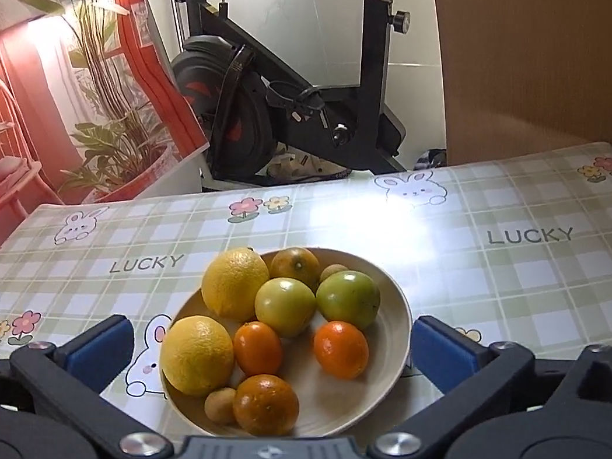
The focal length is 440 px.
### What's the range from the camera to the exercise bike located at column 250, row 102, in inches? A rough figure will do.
around 49 in

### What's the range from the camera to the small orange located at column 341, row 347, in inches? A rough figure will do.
around 11 in

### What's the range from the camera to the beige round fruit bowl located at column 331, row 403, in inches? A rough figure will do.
around 11 in

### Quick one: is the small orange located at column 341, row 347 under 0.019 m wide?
no

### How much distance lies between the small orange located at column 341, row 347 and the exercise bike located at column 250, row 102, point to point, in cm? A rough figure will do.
around 105 cm

